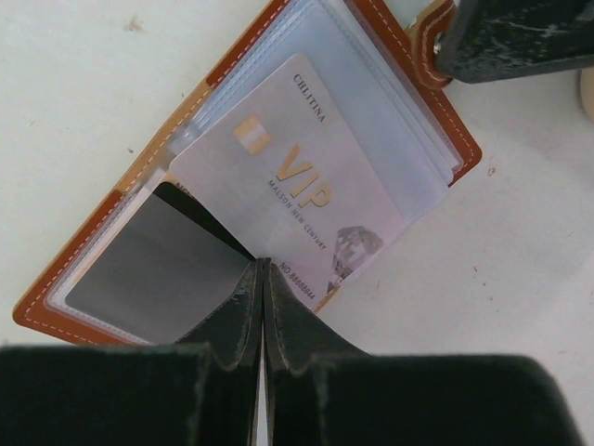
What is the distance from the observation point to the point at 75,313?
0.131 m

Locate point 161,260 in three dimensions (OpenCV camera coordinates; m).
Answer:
(-0.047, 0.013, 0.136)

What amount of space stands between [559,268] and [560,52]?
7.86 inches

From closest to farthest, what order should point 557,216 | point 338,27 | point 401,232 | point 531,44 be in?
point 531,44, point 338,27, point 401,232, point 557,216

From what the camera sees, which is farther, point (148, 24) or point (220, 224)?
point (220, 224)

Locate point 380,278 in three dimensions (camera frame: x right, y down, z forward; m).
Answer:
(0.040, 0.027, 0.196)

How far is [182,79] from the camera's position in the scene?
12.1 centimetres

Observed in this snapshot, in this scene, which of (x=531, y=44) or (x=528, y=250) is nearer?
(x=531, y=44)

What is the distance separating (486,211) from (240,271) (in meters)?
0.128

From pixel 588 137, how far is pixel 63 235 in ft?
0.788

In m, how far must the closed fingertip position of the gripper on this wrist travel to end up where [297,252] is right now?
0.015

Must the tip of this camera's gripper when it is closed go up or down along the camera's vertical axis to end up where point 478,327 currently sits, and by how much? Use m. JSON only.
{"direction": "down", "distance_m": 0.046}

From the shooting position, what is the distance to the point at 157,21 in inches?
4.37

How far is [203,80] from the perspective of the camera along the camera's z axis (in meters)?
0.121

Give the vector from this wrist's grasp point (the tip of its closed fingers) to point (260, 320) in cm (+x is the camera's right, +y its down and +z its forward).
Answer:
(0.5, 0.5, -5.7)

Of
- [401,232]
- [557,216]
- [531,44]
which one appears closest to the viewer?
[531,44]

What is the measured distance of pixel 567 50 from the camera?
9.1 cm

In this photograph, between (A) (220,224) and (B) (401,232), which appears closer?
(A) (220,224)

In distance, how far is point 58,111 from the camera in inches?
4.36

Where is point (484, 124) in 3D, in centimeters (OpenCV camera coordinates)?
(7.9, -4.2, 17.7)

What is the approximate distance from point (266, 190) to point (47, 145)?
0.069 meters

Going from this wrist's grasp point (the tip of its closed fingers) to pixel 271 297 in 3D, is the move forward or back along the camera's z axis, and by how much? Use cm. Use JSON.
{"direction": "back", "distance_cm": 4.6}

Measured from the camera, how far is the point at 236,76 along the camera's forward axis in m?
0.118

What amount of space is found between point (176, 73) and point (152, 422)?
112mm

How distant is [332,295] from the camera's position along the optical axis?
7.23 inches

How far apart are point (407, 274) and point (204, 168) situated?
0.122 m

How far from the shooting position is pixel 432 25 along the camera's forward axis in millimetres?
118
